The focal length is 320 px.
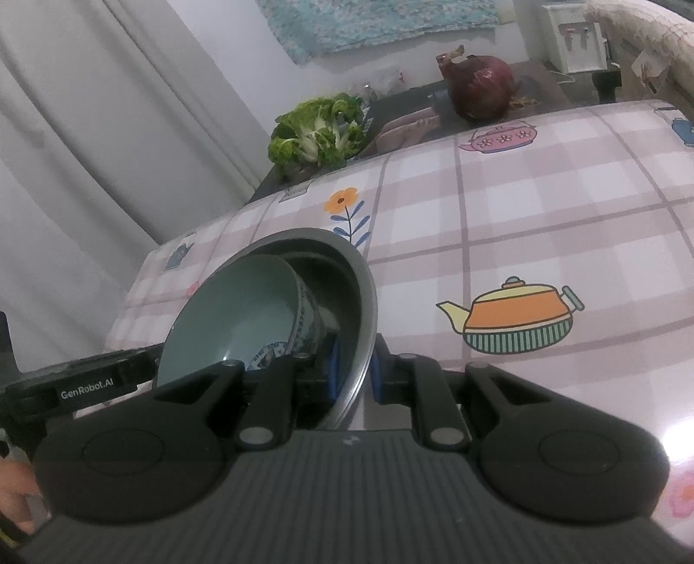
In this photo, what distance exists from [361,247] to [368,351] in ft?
0.443

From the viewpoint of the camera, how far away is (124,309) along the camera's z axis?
17.52 inches

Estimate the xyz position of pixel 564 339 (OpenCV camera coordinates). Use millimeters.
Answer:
(102, 36, 128)

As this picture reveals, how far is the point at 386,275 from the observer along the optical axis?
21.4 cm

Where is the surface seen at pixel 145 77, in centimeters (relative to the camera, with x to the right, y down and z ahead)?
(-99.7, -90.5, 113.4)

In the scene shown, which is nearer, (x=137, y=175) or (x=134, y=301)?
(x=134, y=301)

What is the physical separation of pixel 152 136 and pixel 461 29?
63.57 inches

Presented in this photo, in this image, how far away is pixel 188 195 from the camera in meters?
1.387

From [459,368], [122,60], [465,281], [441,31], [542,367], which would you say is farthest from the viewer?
[441,31]

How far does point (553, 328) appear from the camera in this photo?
0.444 ft

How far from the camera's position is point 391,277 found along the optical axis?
211mm

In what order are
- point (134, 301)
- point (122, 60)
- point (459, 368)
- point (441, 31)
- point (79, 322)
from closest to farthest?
point (459, 368), point (134, 301), point (79, 322), point (122, 60), point (441, 31)

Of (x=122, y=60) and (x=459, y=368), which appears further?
(x=122, y=60)

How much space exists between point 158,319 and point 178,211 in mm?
1178

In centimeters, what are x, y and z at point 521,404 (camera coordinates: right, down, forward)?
(4.2, 3.4, 6.7)

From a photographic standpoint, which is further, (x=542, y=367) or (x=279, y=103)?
(x=279, y=103)

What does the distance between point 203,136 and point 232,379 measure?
1.681m

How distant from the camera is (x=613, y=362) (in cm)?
10.7

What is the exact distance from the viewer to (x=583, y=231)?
0.157 m

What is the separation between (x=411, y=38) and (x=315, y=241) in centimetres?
176.5

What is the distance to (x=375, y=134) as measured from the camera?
49.3 cm

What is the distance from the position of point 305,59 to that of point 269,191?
5.146 ft

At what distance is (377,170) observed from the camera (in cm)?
30.8
